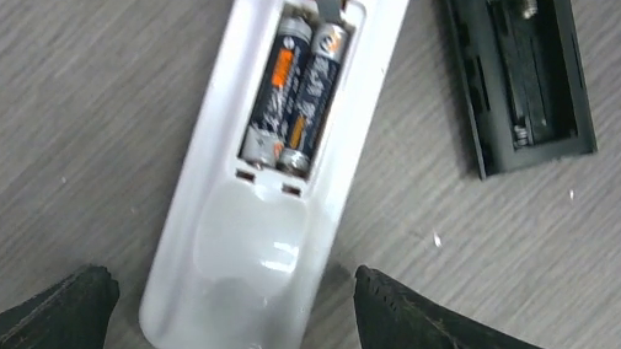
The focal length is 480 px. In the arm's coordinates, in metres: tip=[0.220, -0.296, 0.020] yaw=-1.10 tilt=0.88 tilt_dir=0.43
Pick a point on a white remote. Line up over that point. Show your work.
White remote: at (272, 157)
Where the gripper would land: (232, 279)
Gap right in the image ≈ 0.011 m
Gap up in the image ≈ 0.036 m
Image right, in the arm's axes = (cos(yaw), sin(yaw)) = (cos(-1.10), sin(-1.10)) = (0.454, -0.891)
Image up, in the arm's axes = (-sin(yaw), cos(yaw)) = (0.891, 0.454)
Move = gap right · image right + gap up · image up = 0.011 · (0.454, -0.891) + 0.036 · (0.891, 0.454) = (0.037, 0.007) m
New position = tip + move = (0.220, -0.296) + (0.037, 0.007) = (0.257, -0.289) m
Distance to move = √(0.037² + 0.007²) = 0.038 m
Lined up before moving (within 0.02 m)? 0.038 ≥ 0.02, so no
